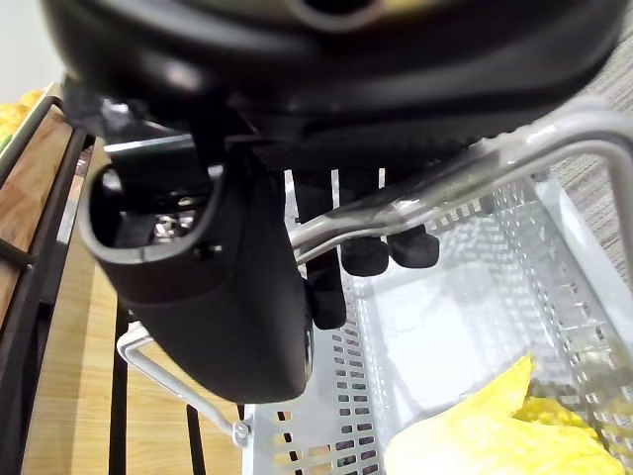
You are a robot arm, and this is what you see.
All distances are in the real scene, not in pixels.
**Question:** Now find how far point (593, 129) is from point (544, 221).
**Answer:** Approximately 0.155 metres

**Question:** I'm checking: point (273, 60) further than 0.026 metres from the camera? Reply YES or NO.
**Answer:** YES

**Question:** Which is nearer to us in this shot, point (388, 204) or point (542, 200)?
**Answer:** Point (388, 204)

**Question:** camera to point (544, 221) distance pls
**Answer:** Approximately 0.192 metres

**Question:** is point (593, 129) nearer to camera compared to point (54, 221)
Reply YES or NO.
**Answer:** YES

